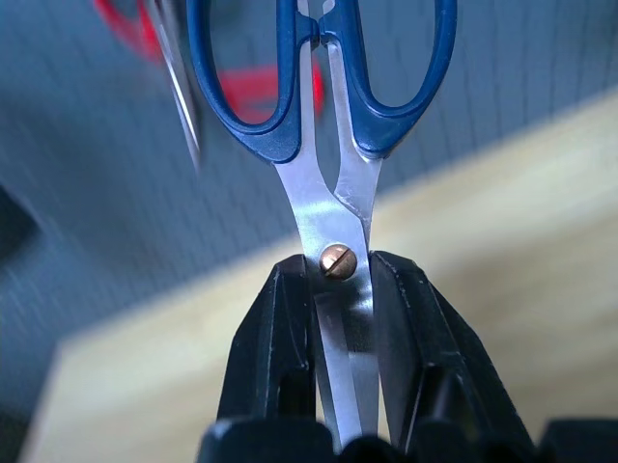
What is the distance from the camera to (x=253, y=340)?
2.79 inches

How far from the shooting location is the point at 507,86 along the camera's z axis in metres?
0.307

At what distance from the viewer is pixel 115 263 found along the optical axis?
36.7 cm

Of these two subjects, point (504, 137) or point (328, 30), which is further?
point (504, 137)

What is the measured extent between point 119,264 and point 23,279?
95 mm

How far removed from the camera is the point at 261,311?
0.078 m

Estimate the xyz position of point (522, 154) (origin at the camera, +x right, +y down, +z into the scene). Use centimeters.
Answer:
(19.7, -7.2, 34.5)

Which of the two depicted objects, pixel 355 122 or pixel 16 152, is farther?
pixel 16 152

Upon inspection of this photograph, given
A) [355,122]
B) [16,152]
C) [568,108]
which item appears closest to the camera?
[355,122]

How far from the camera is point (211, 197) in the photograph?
33.1 cm

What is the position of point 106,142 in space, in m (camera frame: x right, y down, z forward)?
(-0.153, -0.069, 0.287)

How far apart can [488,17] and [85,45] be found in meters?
0.275

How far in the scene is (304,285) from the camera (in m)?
0.085

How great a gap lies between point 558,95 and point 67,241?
452 millimetres

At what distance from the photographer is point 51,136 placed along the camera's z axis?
0.278m

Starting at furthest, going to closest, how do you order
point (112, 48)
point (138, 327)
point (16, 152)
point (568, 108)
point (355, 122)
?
point (138, 327)
point (568, 108)
point (16, 152)
point (112, 48)
point (355, 122)

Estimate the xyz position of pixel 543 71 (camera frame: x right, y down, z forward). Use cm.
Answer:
(19.1, -13.1, 30.5)

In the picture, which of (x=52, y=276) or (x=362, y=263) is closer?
(x=362, y=263)

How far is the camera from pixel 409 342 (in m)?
0.070

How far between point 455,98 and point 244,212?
20.2cm

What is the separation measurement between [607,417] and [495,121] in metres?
0.233

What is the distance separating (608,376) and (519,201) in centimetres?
14.9

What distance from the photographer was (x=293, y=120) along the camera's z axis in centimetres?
9.9
